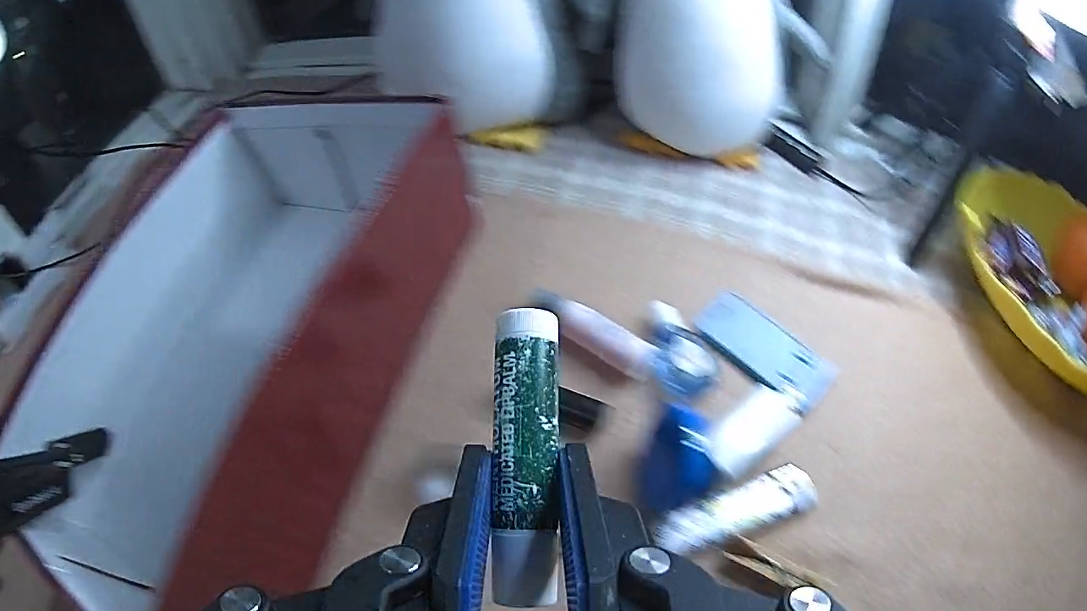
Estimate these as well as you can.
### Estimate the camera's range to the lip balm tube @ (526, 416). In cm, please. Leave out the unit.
11.7

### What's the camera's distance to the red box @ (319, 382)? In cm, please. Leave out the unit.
20.6

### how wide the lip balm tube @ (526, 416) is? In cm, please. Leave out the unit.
1.5

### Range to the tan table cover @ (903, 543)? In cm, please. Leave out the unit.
20.2

